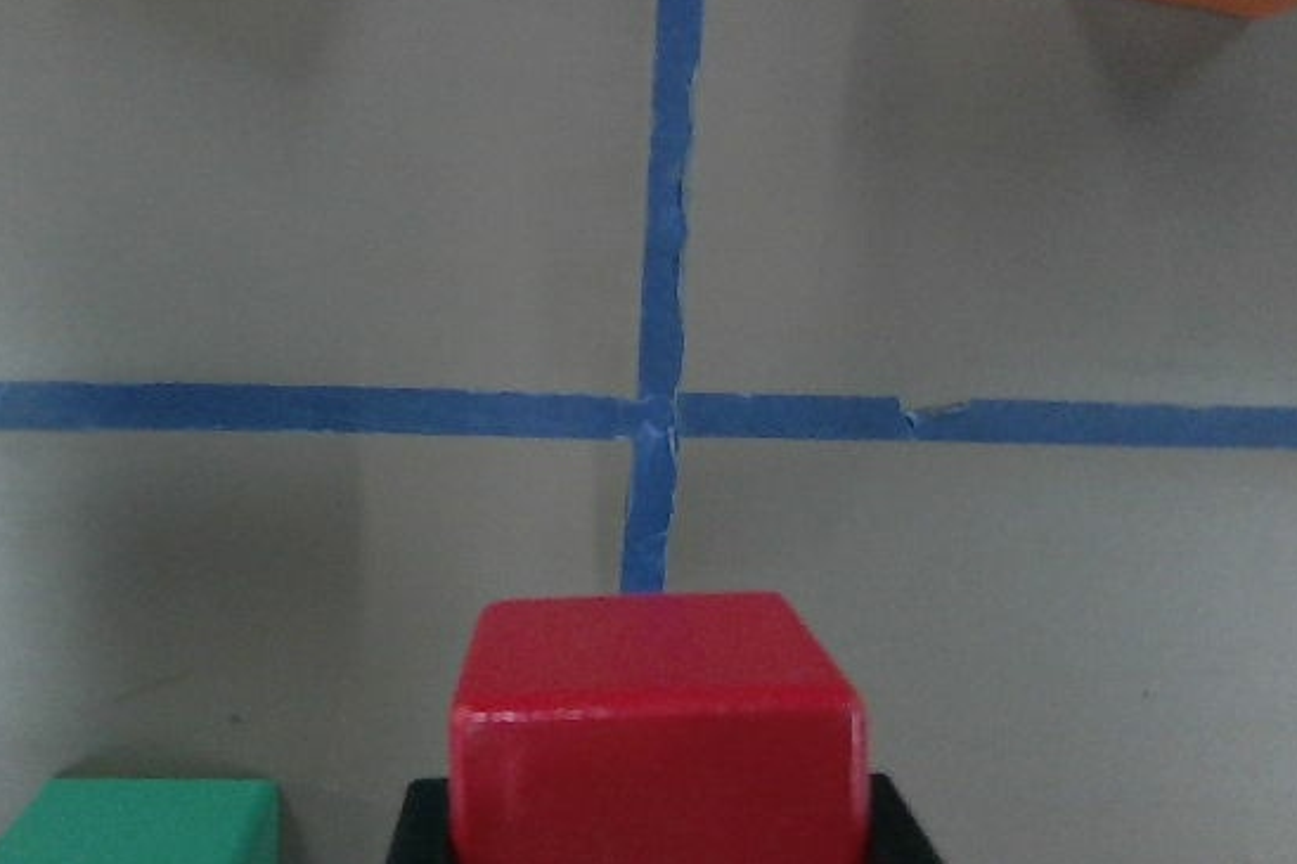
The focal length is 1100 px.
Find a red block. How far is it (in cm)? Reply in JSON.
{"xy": [661, 779], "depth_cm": 12.6}
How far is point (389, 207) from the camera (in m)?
0.23
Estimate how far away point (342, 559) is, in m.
0.24
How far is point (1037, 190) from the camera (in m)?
0.24
